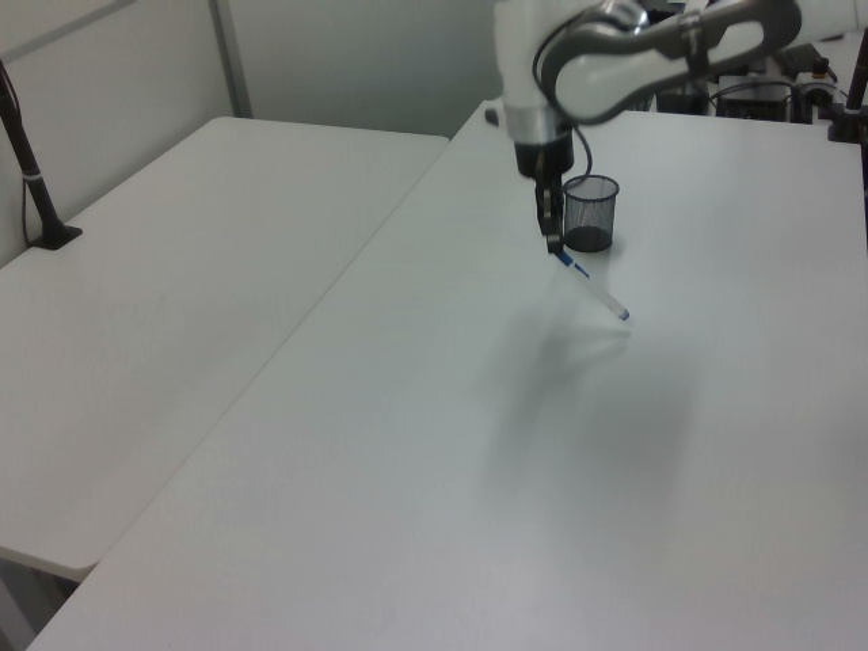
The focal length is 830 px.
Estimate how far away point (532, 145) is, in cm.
104.1
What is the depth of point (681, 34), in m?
0.822
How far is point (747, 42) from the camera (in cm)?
81.4
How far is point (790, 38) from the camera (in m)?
0.809
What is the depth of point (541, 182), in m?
1.057
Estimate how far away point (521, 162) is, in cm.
105.8
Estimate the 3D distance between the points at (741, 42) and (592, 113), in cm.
15.9
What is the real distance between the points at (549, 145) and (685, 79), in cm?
21.8
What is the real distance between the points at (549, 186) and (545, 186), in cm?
0.5
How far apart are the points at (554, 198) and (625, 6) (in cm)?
24.6
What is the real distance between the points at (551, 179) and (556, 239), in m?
0.102
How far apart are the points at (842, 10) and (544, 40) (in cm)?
30.5
